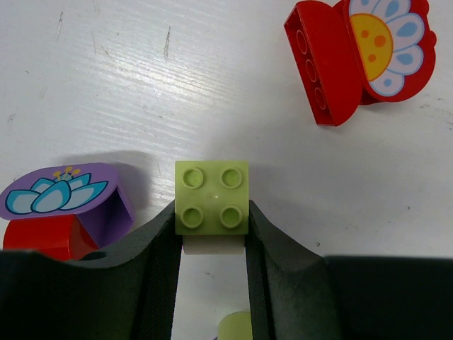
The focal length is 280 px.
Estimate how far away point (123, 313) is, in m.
0.060
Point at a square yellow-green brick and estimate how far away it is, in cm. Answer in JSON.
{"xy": [211, 189], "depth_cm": 11.8}
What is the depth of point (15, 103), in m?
0.171
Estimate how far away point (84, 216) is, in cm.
13.8
